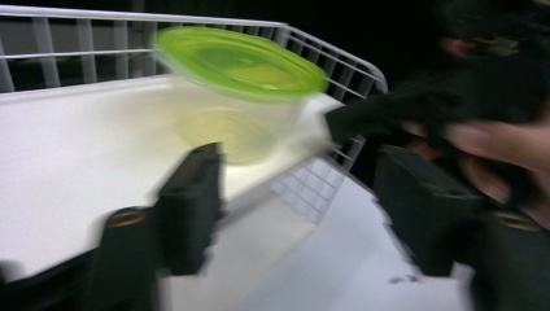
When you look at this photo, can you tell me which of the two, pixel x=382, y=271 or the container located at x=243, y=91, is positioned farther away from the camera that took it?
Pixel x=382, y=271.
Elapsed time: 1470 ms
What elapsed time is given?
The elapsed time given is 1470 ms.
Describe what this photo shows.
A clear plastic tub with a green lid sits on a white surface bordered by white wire mesh. Dark gripper jaws are in the foreground, and part of a hand holding something black is at the right. The image is blurry and the background is dark.
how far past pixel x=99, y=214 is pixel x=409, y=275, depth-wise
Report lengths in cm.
28.7 cm.
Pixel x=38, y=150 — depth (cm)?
15.5 cm.
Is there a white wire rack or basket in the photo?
Yes, there is.
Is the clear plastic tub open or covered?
Covered by its lid.
